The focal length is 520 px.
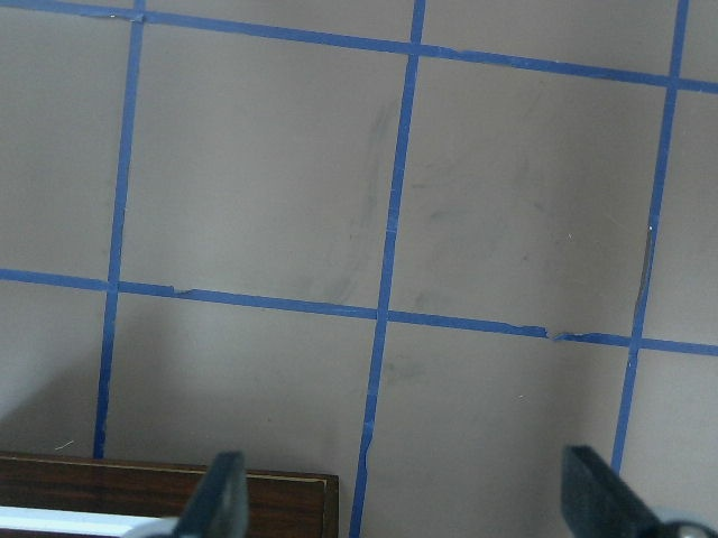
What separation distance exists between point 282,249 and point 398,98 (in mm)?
171

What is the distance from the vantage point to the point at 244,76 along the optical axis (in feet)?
1.501

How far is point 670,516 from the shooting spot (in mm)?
497

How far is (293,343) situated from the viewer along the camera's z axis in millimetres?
475

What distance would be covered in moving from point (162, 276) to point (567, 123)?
1.282ft

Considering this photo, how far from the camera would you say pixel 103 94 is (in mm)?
455

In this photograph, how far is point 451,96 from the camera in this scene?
0.464m

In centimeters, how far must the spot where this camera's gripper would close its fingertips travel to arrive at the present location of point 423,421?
33.8

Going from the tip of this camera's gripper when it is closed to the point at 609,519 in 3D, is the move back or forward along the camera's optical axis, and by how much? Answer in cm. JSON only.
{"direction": "back", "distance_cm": 4.3}

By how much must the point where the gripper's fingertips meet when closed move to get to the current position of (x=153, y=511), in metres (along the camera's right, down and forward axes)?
(-0.174, 0.129, 0.238)

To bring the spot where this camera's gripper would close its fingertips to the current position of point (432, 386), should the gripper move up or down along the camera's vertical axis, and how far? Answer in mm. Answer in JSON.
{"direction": "down", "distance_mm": 52}

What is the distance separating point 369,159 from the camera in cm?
46.6

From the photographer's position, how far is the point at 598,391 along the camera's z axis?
19.15 inches

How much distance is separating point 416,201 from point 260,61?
0.185 m

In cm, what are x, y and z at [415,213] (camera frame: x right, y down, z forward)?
(4.5, -4.7, 47.0)

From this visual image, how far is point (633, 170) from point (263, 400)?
1.310 ft

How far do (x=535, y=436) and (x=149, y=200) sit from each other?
1.366 ft

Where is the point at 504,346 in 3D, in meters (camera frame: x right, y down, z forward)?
(0.129, 0.075, 0.481)

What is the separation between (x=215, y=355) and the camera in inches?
18.67

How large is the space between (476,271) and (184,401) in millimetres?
293

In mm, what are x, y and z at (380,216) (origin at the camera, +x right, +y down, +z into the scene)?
(14, -44, 470)

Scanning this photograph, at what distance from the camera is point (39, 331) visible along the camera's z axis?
46.8 cm
